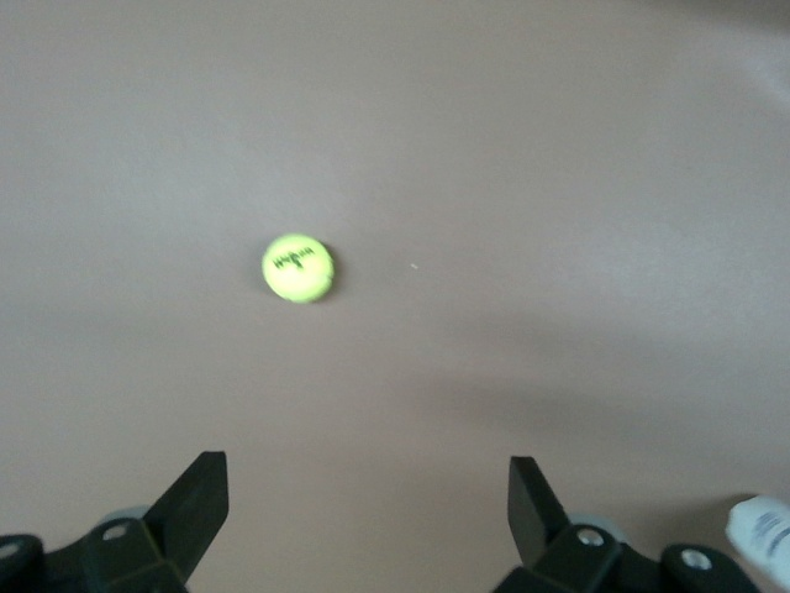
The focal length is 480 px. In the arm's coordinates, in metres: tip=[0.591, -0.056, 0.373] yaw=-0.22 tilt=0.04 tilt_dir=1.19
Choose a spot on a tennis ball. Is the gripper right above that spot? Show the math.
Tennis ball: pixel (298, 266)
Where the gripper would land: (388, 342)
Error right in the image ≈ -0.086 m
Error up in the image ≈ 0.085 m
Image right, in the arm's axes = (cos(yaw), sin(yaw)) = (cos(-0.22), sin(-0.22)) = (0.976, -0.218)
Image up, in the arm's axes = (-sin(yaw), cos(yaw)) = (0.218, 0.976)
Move = error right · image right + error up · image up = -0.086 · (0.976, -0.218) + 0.085 · (0.218, 0.976) = (-0.065, 0.102) m
Goal = tip + move = (0.591, -0.056) + (-0.065, 0.102) = (0.526, 0.046) m
Length of the move = √((-0.065)² + 0.102²) = 0.121 m
Lined up (within 0.02 m)? 0.121 ≥ 0.02, so no
